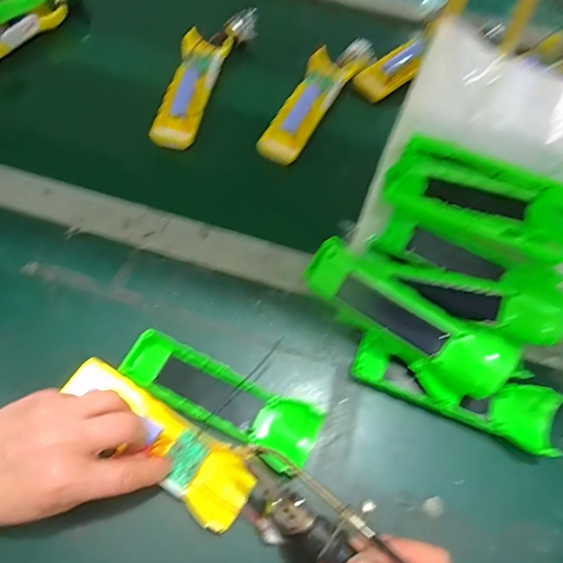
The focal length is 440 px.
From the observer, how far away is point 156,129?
47.0 cm

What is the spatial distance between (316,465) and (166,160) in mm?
629

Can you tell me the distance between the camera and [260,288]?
41.2 cm

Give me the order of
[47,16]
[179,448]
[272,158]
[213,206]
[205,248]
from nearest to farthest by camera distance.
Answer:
[179,448] < [205,248] < [272,158] < [47,16] < [213,206]

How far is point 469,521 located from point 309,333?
191 millimetres

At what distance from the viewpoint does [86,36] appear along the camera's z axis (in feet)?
1.956

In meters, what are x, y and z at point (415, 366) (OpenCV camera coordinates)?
(0.109, 0.069, 0.360)

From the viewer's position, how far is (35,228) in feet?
1.381

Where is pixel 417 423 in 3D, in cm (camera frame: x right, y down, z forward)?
(11.2, 11.7, 36.4)

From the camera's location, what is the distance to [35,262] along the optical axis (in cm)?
40.8

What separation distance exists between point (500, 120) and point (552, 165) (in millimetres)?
60

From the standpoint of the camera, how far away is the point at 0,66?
20.79 inches

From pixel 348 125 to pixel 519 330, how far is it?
55.6cm

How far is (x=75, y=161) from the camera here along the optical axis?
0.703 metres

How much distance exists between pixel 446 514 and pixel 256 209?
64.9 cm

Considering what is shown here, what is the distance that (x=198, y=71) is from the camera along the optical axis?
501mm

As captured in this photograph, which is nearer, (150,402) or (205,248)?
(150,402)

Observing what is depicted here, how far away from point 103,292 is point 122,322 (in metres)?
0.036

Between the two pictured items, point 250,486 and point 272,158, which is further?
point 272,158

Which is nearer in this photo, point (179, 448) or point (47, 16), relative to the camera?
point (179, 448)

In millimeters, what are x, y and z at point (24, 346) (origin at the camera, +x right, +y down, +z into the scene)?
(-221, 56, 378)

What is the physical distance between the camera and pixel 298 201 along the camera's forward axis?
2.847 ft

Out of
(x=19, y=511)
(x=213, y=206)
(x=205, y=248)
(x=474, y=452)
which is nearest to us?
(x=19, y=511)
